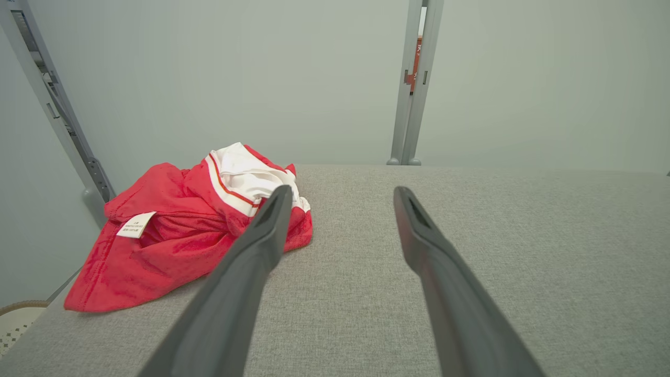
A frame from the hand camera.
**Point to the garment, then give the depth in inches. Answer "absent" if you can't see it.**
(x=172, y=235), 10.3 inches

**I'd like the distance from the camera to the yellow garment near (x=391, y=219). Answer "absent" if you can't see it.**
absent

